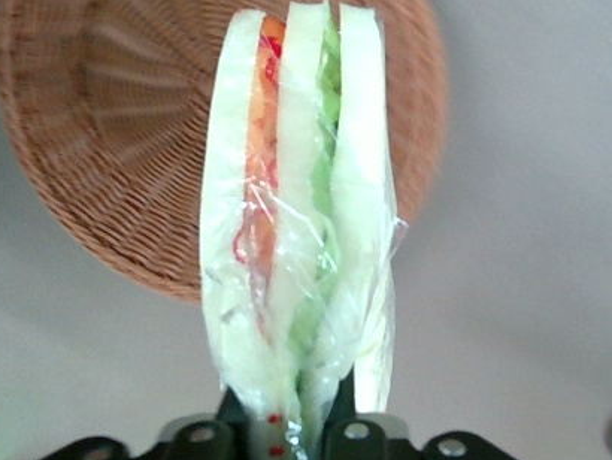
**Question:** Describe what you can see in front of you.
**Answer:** A sandwich in clear plastic wrapping is held upright between my black gripper fingers, with layers of white bread and orange, red and green filling showing. Behind it is a round brown woven basket on a plain grey surface.

**Question:** Need depth of point (426,126) from the camera. Answer in a sentence.
**Answer:** Point (426,126) appears at a camera distance of 34.7 cm.

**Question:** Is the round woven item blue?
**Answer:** No, it's brown.

**Question:** Which object, point (11,363) or the basket at (123,56), has more distance to the camera? Answer in a sentence.
**Answer:** As for point (11,363) and the basket at (123,56), the farther away is point (11,363).

**Question:** Point (566,8) to the basket at (123,56), how far? Answer in a sentence.
**Answer:** The basket at (123,56) lies at a distance from point (566,8) of about 30.2 cm.

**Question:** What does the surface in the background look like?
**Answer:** Plain, smooth and light grey.

